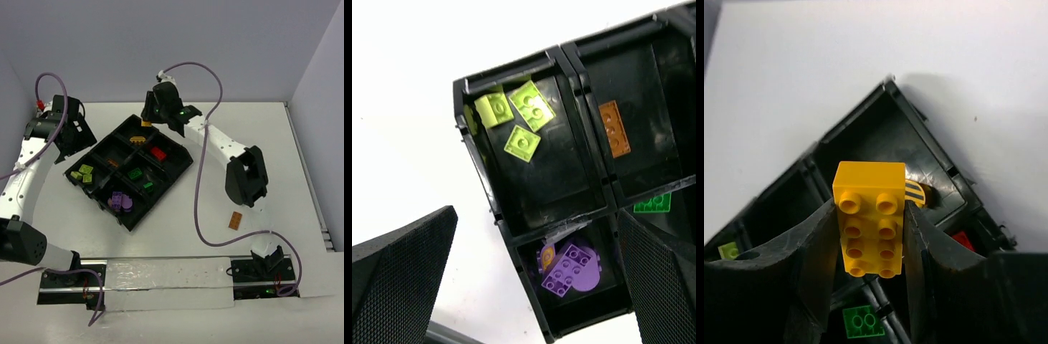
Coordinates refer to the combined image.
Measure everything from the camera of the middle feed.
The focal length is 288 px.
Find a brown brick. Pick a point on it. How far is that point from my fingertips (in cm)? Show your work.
Where the fingertips would meet: pixel (535, 211), depth ≈ 14.9 cm
Brown brick: pixel (614, 128), depth ≈ 34.2 cm
Forward = object depth - fingertip depth = 34.2 - 14.9 = 19.3 cm
Right of the fingertips ≈ 8.7 cm
Down from the fingertips ≈ -7.6 cm
Distance = sqrt(forward^2 + right^2 + down^2) = sqrt(19.3^2 + 8.7^2 + (-7.6)^2) = 22.5 cm
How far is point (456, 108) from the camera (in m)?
0.274
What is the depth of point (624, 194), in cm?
30.2
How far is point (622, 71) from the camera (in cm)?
33.9
